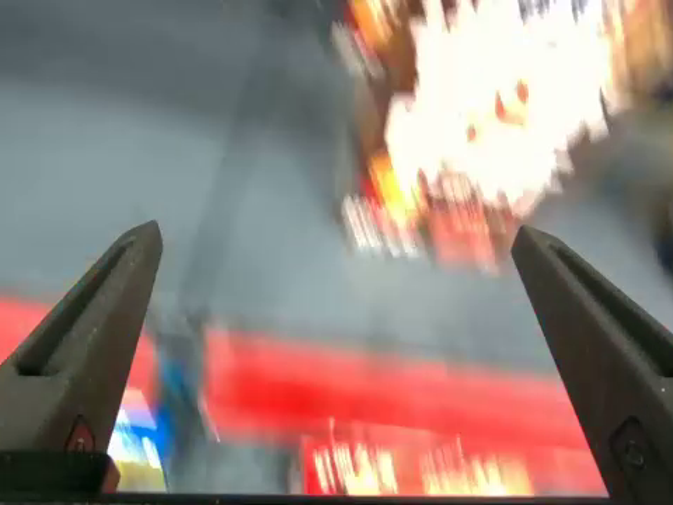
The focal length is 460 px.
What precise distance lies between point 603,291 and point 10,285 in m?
0.212

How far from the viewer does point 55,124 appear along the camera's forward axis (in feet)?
0.809

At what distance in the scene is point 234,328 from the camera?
0.194 meters

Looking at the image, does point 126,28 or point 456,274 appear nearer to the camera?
point 456,274

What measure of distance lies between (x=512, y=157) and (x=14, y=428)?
7.44 inches

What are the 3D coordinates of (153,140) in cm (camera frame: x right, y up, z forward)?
(-10.5, 6.4, 25.4)

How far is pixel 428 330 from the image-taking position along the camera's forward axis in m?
0.214

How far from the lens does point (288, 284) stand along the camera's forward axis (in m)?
0.214

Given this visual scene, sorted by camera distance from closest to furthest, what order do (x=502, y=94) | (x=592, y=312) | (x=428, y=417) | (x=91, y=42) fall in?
(x=592, y=312) < (x=502, y=94) < (x=428, y=417) < (x=91, y=42)

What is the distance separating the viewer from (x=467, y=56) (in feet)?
0.537

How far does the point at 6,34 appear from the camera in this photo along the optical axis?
0.283 meters

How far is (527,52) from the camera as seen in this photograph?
16.2 centimetres

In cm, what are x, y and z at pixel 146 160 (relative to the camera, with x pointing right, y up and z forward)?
(-10.4, 5.0, 24.4)

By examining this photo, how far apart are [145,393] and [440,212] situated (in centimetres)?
15.9

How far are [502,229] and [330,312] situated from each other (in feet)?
0.307

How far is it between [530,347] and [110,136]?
246 mm

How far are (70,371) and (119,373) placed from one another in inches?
0.78

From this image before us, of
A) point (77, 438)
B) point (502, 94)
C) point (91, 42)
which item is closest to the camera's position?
point (77, 438)

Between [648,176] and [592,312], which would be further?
[648,176]

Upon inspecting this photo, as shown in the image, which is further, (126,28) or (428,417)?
(126,28)

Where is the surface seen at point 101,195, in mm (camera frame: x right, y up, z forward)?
(-119, 29, 223)

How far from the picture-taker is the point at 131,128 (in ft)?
0.842

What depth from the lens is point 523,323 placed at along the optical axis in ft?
0.746
